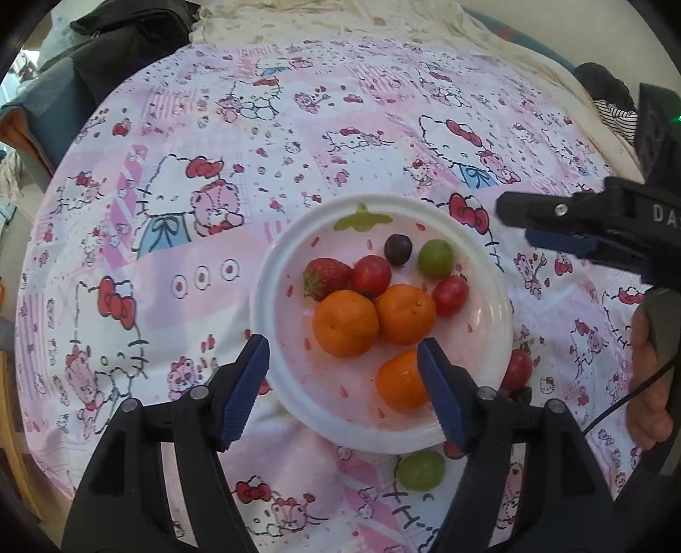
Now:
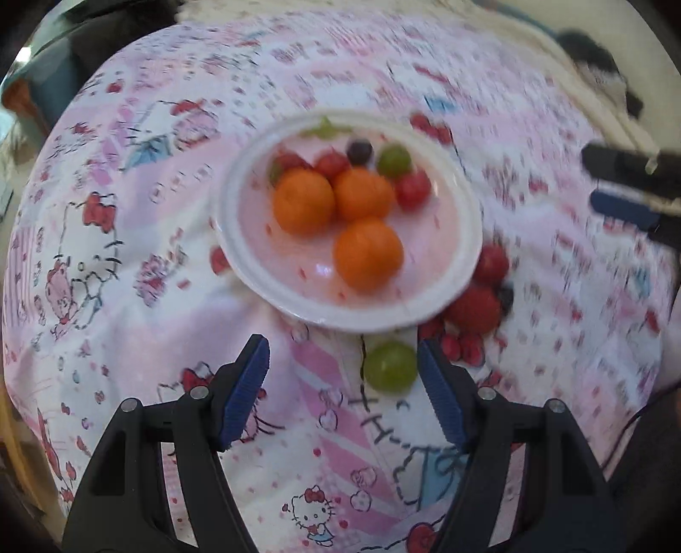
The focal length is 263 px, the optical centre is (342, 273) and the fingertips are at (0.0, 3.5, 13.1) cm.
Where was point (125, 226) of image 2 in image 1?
[148, 324]
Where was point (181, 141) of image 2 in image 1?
[202, 226]
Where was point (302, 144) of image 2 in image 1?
[338, 236]
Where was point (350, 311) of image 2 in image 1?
[390, 433]
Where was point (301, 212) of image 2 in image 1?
[345, 340]
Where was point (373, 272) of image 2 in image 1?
[412, 397]
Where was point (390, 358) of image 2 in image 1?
[420, 462]
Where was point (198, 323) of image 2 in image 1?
[246, 443]
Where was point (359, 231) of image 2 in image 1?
[402, 364]
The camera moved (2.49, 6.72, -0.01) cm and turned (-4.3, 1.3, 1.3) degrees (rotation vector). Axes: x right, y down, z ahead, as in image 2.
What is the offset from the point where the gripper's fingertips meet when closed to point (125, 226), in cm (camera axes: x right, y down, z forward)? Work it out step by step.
In image 1: (148, 324)
Lens distortion: too large to triangulate
Depth ≈ 15.3 cm
Right of the camera ≈ -17.2 cm
Down from the camera ≈ -3.7 cm
Offset = (right, down, depth) − fingertips = (-17.2, -3.7, 15.3) − (0.0, 3.5, 13.1) = (-17.2, -7.2, 2.2) cm
Would closing now pinch that exact spot? no
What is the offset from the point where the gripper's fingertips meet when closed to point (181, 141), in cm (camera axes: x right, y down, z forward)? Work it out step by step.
In image 1: (202, 226)
Lens distortion: too large to triangulate
Depth ≈ 18.0 cm
Right of the camera ≈ -14.3 cm
Down from the camera ≈ -11.7 cm
Offset = (right, down, depth) − fingertips = (-14.3, -11.7, 18.0) − (0.0, 3.5, 13.1) = (-14.3, -15.2, 4.9) cm
Would closing now pinch that exact spot? no
